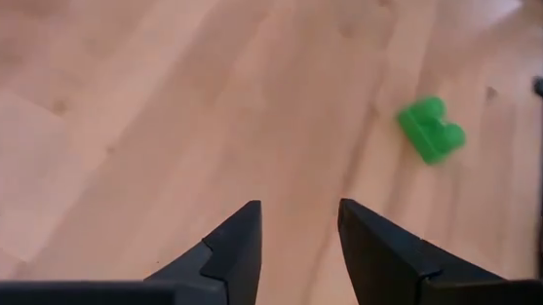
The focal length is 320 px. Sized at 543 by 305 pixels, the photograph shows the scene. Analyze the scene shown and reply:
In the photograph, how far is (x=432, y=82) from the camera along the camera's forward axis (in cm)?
37.5

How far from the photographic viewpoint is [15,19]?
25.5 cm

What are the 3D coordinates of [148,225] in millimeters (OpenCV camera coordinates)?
(-91, 54, 230)

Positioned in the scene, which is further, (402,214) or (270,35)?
(270,35)

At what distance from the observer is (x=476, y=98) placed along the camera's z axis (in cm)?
38.8

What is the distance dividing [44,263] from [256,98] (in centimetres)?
20.6

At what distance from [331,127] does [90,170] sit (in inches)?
8.36

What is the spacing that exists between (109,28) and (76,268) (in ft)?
0.654

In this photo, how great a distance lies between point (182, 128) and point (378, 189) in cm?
18.9

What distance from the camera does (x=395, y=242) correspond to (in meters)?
0.071

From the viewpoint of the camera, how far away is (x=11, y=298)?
35mm

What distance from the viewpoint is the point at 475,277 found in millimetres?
55

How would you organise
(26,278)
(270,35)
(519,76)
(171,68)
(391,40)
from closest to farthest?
1. (26,278)
2. (171,68)
3. (270,35)
4. (391,40)
5. (519,76)

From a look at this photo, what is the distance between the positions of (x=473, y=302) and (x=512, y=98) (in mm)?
472

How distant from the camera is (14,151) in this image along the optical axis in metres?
0.221

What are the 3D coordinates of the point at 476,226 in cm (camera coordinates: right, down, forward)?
(21.1, 7.6, 32.0)

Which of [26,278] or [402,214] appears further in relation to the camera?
[402,214]

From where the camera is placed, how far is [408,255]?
0.065m

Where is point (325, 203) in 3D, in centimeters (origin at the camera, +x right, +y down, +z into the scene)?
(4.7, 4.5, 27.9)

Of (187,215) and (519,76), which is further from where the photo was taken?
(519,76)

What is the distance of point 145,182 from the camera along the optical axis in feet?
0.789

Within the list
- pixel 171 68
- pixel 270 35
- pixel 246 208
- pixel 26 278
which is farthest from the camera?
pixel 270 35

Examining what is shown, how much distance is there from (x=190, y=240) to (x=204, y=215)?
0.069 feet
